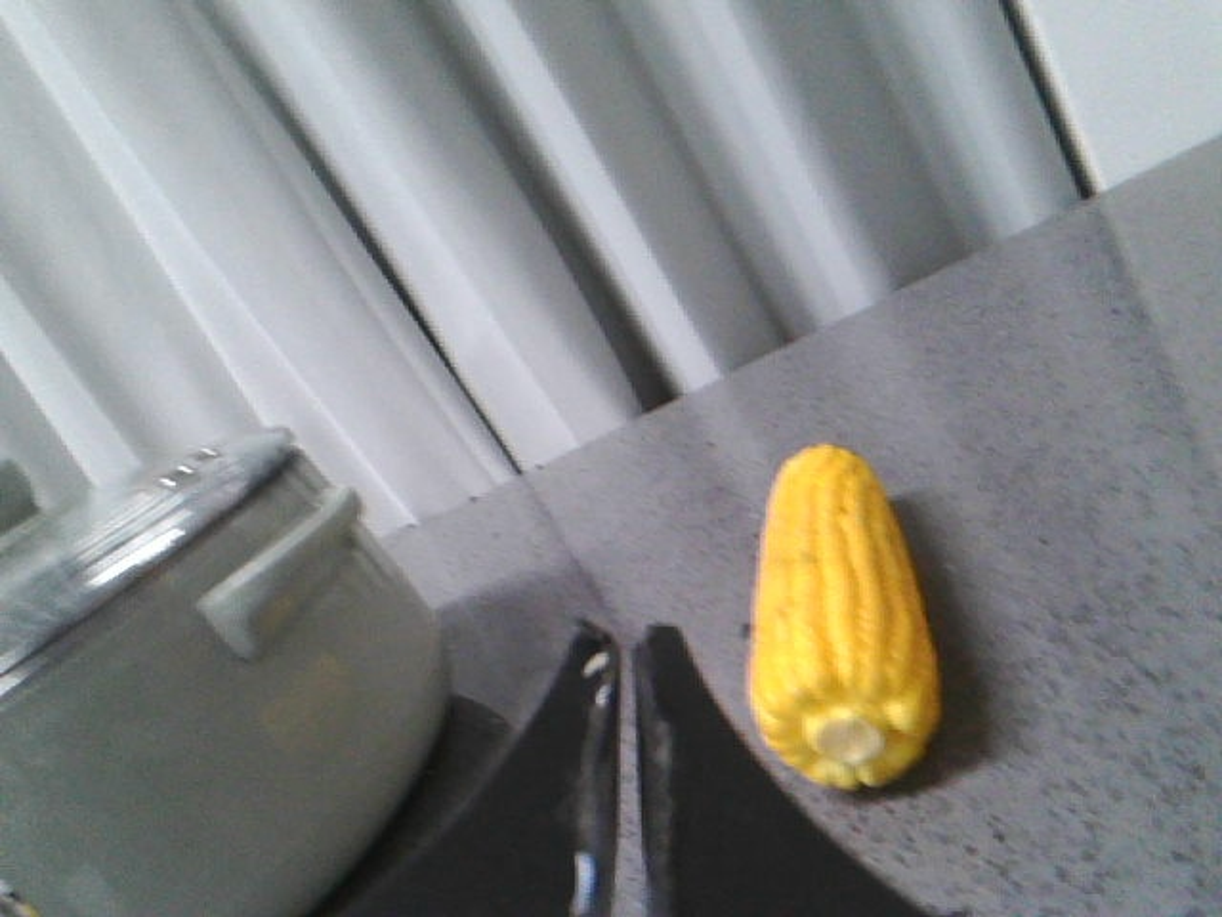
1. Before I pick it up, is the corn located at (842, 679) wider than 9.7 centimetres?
No.
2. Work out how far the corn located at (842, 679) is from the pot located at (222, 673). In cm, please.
Roughly 20.7 centimetres.
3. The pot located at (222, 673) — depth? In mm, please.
Roughly 318 millimetres.
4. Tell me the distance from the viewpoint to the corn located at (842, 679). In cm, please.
Roughly 24.2 centimetres.
